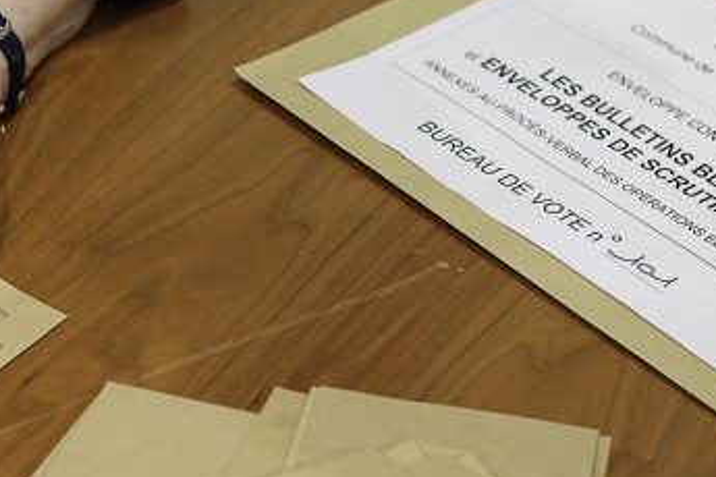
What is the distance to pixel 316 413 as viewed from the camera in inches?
33.0

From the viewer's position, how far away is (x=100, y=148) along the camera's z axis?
1.03m

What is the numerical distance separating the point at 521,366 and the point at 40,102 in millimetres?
400

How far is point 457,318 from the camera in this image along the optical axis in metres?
0.92

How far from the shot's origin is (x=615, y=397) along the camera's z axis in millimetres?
879

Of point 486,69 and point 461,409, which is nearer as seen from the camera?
point 461,409

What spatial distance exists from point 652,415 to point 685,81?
0.31 m

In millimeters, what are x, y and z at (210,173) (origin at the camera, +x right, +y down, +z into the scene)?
(-96, -43, 1013)

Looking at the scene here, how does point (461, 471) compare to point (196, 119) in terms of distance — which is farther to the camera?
point (196, 119)

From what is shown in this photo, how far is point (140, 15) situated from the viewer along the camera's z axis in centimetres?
116

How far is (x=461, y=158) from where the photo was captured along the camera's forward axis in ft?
3.36

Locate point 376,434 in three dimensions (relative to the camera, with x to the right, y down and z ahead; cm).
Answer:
(1, 10, 83)

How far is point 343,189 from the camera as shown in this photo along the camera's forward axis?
1.01m

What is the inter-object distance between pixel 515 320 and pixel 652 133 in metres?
0.20

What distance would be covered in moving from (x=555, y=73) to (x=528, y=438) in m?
0.34

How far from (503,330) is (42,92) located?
38cm

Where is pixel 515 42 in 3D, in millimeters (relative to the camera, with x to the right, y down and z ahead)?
(112, -140, 1120)

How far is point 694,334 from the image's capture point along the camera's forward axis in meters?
0.91

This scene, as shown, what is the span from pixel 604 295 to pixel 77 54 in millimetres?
433

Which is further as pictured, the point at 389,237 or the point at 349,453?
the point at 389,237

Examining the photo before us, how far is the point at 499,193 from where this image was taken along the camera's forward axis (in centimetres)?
100
